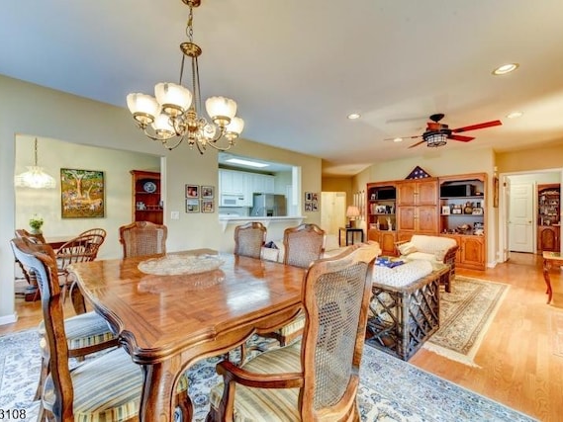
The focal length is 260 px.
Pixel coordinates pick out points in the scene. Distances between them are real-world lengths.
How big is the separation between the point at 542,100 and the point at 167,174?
193 inches

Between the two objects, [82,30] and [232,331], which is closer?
[232,331]

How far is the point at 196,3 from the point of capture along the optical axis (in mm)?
1670

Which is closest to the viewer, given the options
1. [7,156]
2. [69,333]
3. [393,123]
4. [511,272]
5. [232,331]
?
[232,331]

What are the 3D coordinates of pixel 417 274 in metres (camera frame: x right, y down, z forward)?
(1.25, 0.58, 2.37)

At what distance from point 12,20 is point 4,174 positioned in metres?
1.61

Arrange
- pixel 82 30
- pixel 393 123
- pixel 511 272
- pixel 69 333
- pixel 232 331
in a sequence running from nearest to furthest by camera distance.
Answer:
pixel 232 331, pixel 69 333, pixel 82 30, pixel 393 123, pixel 511 272

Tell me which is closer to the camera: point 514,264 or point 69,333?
point 69,333

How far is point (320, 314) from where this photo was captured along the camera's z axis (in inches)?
33.0

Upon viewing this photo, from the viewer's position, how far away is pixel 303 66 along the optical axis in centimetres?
242

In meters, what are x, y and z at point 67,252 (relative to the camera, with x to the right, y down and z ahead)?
(-2.74, 0.53, 3.48)

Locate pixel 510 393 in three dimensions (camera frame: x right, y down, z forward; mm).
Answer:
(1533, 1224, 1710)

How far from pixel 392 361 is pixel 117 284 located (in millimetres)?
2081

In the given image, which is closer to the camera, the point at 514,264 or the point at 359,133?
the point at 359,133

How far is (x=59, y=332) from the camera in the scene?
3.21 ft

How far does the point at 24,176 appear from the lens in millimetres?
3998

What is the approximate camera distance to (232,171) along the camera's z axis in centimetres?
695

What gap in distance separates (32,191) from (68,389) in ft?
17.1

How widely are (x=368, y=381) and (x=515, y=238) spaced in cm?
829

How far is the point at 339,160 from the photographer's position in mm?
6647

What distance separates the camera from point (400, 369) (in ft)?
6.53

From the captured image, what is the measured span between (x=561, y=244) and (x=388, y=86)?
18.5 feet

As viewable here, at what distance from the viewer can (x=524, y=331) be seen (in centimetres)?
255
